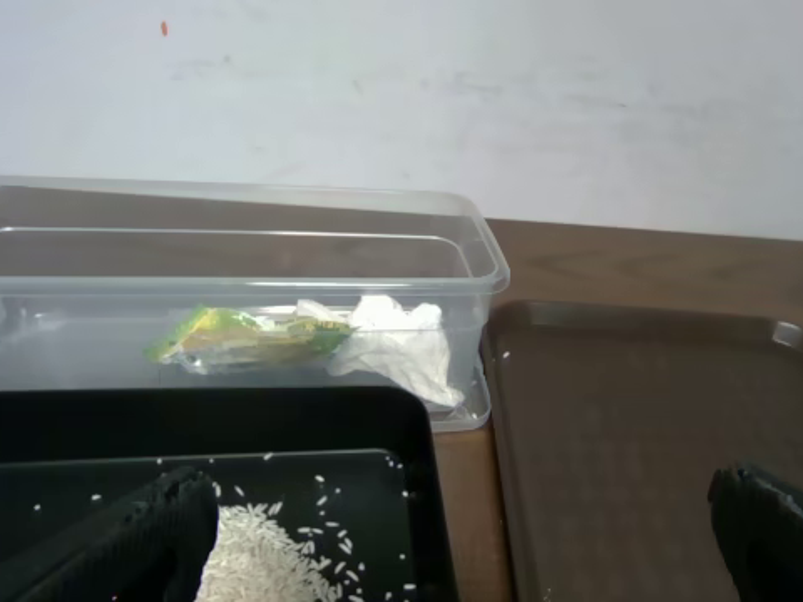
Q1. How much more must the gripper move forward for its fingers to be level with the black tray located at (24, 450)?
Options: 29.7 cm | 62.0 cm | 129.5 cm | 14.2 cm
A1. 14.2 cm

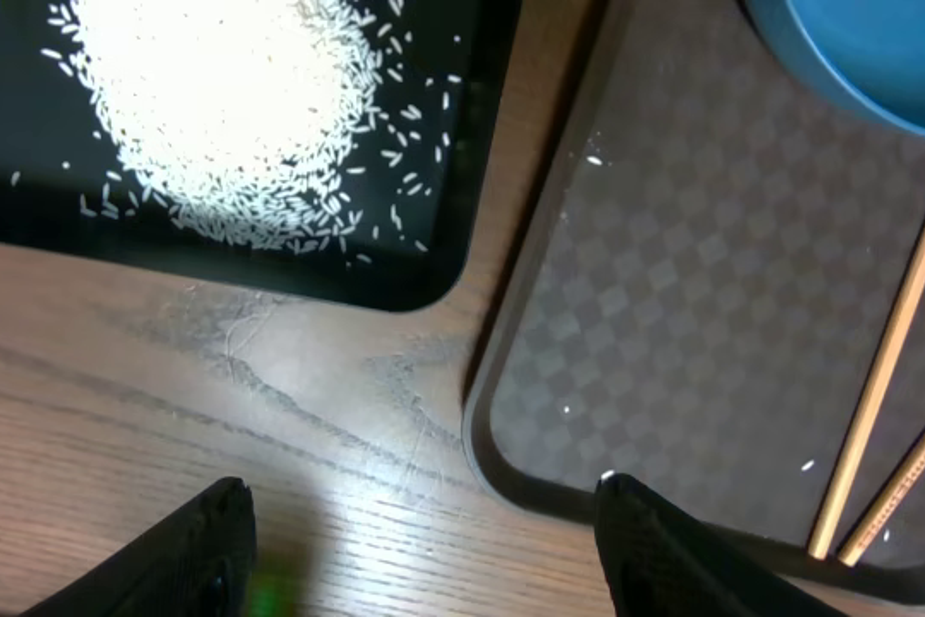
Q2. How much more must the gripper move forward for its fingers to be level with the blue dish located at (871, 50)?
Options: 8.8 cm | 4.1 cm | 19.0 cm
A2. 19.0 cm

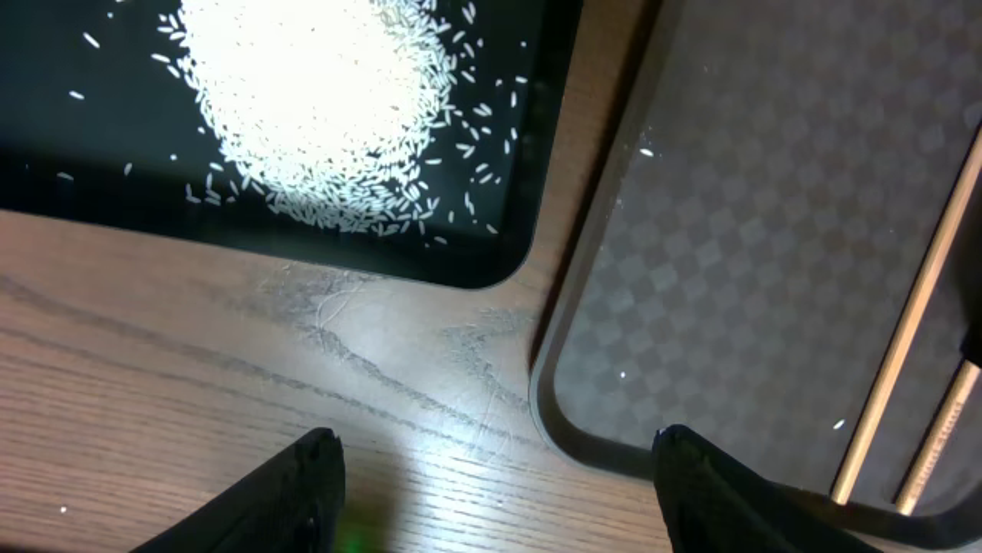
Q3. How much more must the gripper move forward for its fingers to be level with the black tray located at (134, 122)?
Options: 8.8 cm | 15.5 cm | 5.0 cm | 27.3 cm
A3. 15.5 cm

